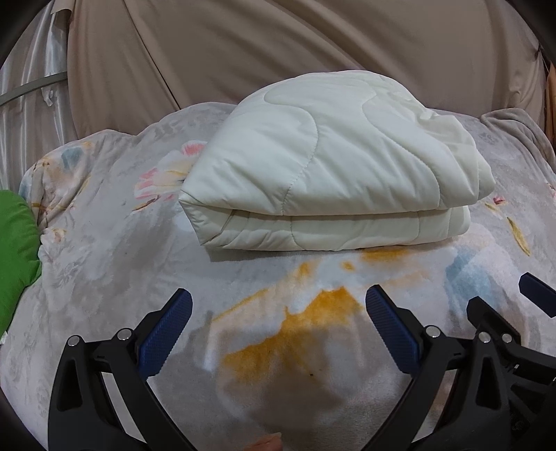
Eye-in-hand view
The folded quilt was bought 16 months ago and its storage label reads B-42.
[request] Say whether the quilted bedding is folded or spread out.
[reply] folded
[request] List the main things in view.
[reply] folded quilt, floral blanket, green object, curtain, black and blue gripper
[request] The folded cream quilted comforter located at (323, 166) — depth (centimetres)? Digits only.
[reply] 12.2
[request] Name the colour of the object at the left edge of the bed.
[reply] green
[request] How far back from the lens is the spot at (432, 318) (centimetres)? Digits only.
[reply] 11.5
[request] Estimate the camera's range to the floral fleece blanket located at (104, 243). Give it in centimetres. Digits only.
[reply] 23.8
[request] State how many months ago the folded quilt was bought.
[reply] The folded quilt was bought 16 months ago.
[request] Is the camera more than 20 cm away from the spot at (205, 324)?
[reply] no
